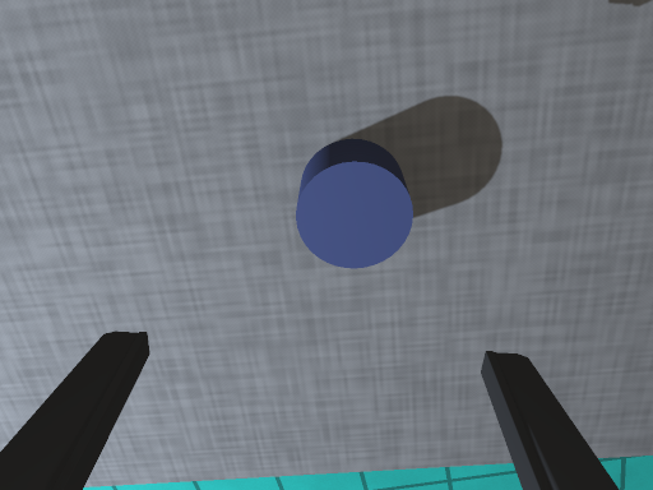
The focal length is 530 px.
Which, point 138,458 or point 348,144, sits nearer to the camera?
point 348,144

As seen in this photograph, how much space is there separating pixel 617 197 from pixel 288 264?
12.4 centimetres

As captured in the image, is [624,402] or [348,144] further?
[624,402]

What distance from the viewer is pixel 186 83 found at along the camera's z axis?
176mm

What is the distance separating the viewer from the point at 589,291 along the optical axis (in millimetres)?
211

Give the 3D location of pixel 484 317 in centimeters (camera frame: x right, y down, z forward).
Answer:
(6.5, 3.0, 21.7)

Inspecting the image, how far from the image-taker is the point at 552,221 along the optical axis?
0.646ft

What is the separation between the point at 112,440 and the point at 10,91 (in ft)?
0.537

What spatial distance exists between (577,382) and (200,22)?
209mm

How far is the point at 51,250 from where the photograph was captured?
0.206 metres

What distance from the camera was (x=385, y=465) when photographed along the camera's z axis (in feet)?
0.847

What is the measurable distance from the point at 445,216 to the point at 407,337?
0.057m

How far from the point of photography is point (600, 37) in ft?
0.550

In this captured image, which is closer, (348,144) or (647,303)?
(348,144)

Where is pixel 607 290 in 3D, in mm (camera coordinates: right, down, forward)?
(112, 18, 210)

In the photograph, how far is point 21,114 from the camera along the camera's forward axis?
18.2 cm

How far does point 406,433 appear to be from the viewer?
0.248 m
